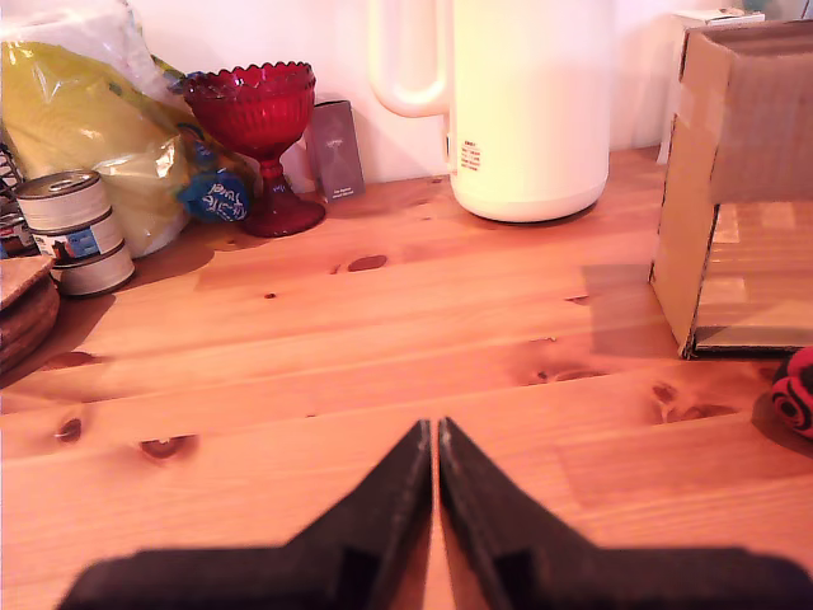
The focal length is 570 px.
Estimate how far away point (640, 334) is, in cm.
37.3
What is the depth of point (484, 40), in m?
0.467
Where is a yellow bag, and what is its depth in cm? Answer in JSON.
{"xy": [75, 126], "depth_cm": 48.8}
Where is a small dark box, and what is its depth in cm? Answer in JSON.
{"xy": [334, 148], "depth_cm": 64.2}
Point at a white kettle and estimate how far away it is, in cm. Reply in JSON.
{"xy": [526, 102], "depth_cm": 48.9}
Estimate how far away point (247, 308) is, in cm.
46.8
